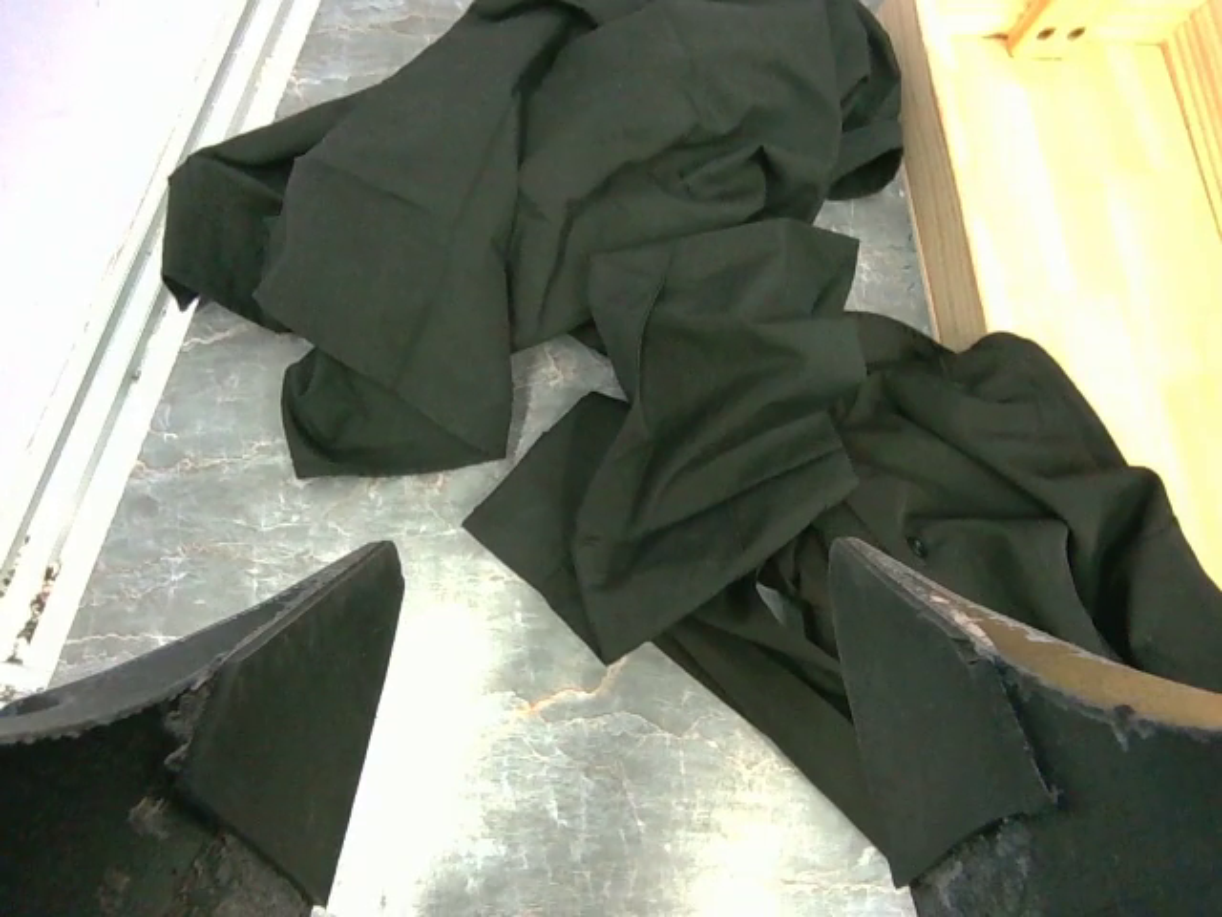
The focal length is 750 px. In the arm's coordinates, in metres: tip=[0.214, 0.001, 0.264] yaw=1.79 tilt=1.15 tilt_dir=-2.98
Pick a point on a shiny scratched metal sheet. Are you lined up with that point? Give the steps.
Shiny scratched metal sheet: at (541, 782)
Spot straight below the gripper: (561, 621)
Error right in the picture: about -0.009 m
Error up in the picture: about -0.078 m
Picture right, in the arm's axes = (cos(yaw), sin(yaw)) = (cos(1.79), sin(1.79)) = (-0.217, 0.976)
Picture up, in the arm's axes = (-sin(yaw), cos(yaw)) = (-0.976, -0.217)
Move = error right * picture right + error up * picture up = -0.009 * (-0.217, 0.976) + (-0.078) * (-0.976, -0.217) = (0.078, 0.008) m
New position = tip + move = (0.214, 0.001) + (0.078, 0.008) = (0.292, 0.009) m
Distance to move = sqrt(0.078^2 + 0.008^2) = 0.078 m
Lined up (within 0.02 m)? 0.078 >= 0.02, so no
